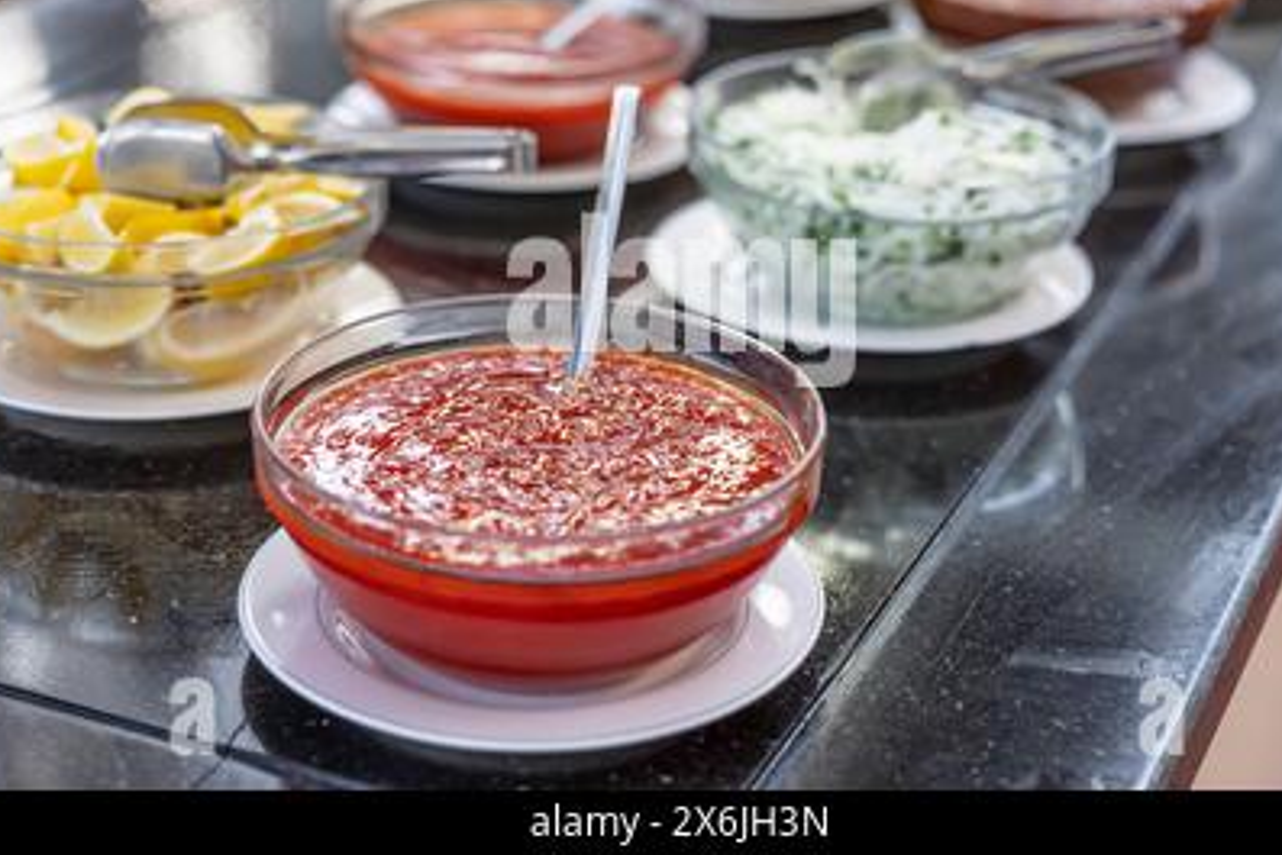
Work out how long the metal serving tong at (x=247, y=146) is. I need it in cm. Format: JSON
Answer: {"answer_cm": 18}
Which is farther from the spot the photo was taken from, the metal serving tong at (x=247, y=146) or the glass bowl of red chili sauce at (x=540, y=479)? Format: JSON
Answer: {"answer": "metal serving tong"}
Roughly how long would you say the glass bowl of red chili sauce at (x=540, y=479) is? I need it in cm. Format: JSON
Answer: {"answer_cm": 19}
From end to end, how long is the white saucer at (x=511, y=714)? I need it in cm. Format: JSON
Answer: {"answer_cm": 18}
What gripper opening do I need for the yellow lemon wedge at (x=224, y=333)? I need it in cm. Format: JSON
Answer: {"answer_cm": 3}
